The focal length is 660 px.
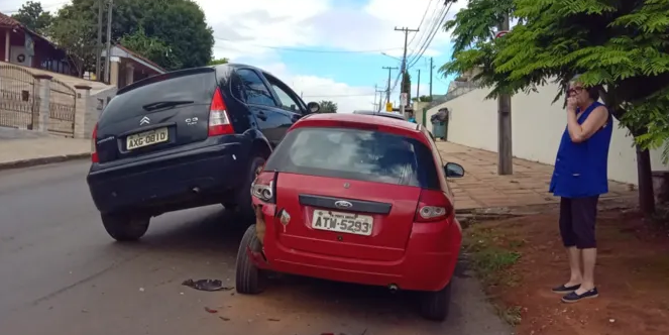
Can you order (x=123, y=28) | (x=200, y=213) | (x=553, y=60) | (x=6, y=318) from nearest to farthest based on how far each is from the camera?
(x=6, y=318) → (x=553, y=60) → (x=200, y=213) → (x=123, y=28)

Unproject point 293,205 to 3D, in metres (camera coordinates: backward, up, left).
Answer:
(-4.61, -0.27, 0.29)

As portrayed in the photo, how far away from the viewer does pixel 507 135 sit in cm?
1411

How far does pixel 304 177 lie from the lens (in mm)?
4729

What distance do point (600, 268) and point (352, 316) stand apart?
7.52ft

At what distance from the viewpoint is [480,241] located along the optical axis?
728 cm

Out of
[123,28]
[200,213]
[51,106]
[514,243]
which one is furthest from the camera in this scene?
[123,28]

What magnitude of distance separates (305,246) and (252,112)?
230 centimetres

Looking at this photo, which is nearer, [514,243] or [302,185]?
[302,185]

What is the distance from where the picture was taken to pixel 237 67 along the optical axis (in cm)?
677

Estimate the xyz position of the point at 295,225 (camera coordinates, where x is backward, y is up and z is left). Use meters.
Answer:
(-4.59, -0.41, 0.28)

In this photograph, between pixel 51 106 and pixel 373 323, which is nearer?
pixel 373 323

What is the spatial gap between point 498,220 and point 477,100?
19.4 metres

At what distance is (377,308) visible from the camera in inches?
200

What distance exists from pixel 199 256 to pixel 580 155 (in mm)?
3562

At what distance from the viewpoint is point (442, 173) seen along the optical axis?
5008 mm

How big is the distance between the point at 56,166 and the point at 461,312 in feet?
37.9

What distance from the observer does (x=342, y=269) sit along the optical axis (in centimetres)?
451

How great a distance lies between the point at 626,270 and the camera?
18.3 ft

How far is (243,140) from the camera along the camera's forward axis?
6096 millimetres

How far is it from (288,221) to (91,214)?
4670 mm

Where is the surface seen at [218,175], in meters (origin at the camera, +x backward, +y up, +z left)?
(-5.85, -0.07, 1.04)

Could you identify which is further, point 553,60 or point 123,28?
point 123,28
